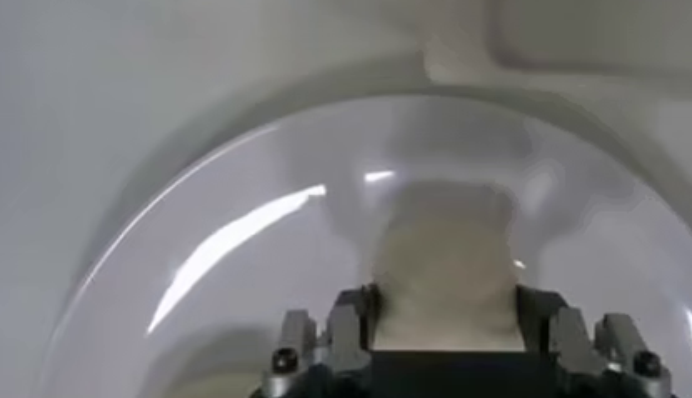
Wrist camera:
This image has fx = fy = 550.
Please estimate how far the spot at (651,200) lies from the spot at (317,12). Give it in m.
About 0.17 meters.
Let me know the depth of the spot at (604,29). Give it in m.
Roughly 0.24 meters.
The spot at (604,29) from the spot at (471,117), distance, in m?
I'd say 0.08 meters.
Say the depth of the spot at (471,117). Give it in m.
About 0.23 meters from the camera.
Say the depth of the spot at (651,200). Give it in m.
The spot at (651,200) sits about 0.23 meters away.
